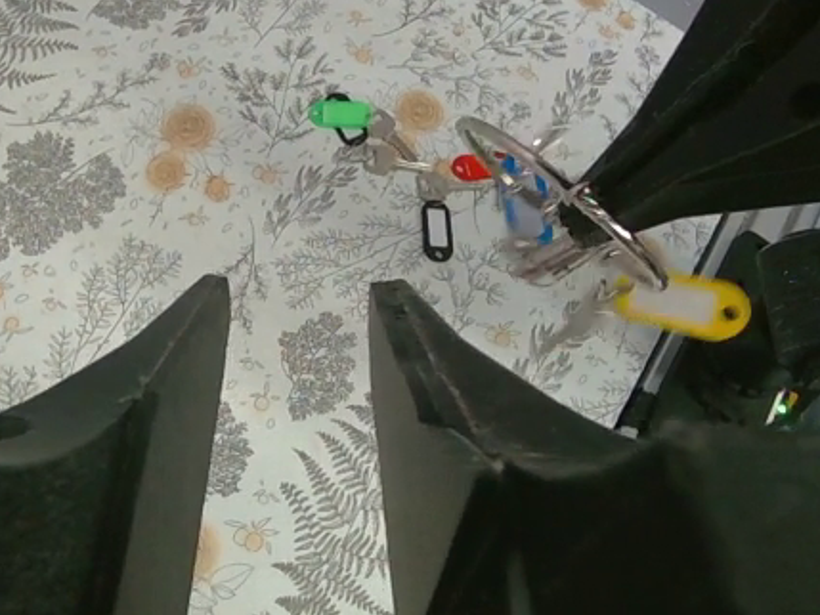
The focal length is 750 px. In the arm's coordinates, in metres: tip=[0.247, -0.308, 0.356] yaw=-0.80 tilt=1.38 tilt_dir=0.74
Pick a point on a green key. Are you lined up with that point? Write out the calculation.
Green key: at (352, 115)
Going straight down, the gripper lands at: (210, 503)
Offset right in the picture ≈ 0.091 m
Offset up in the picture ≈ 0.279 m
Picture right, in the arm's axes = (cos(yaw), sin(yaw)) = (cos(-0.80), sin(-0.80)) = (0.697, -0.717)
Picture up, in the arm's axes = (-sin(yaw), cos(yaw)) = (0.717, 0.697)
Move = offset right * picture right + offset up * picture up = 0.091 * (0.697, -0.717) + 0.279 * (0.717, 0.697) = (0.263, 0.129) m
New position = tip + move = (0.247, -0.308) + (0.263, 0.129) = (0.510, -0.179) m
Length of the move = sqrt(0.263^2 + 0.129^2) = 0.293 m
Lined up (within 0.02 m)? 0.293 >= 0.02, so no
